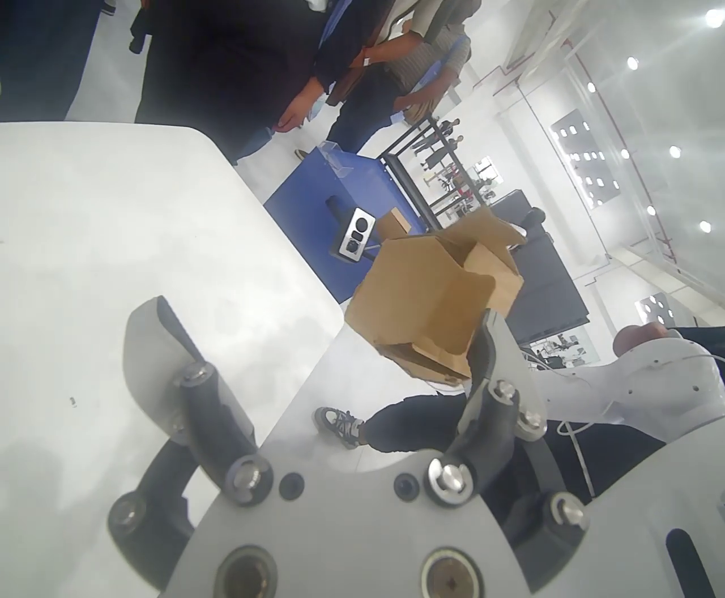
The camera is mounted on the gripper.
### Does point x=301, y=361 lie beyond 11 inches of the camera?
Yes.

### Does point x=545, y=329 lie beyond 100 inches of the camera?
Yes.

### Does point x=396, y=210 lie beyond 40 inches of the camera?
No.

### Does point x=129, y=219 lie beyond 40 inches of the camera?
No.

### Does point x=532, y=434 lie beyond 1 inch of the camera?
Yes.

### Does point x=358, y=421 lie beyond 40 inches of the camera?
Yes.

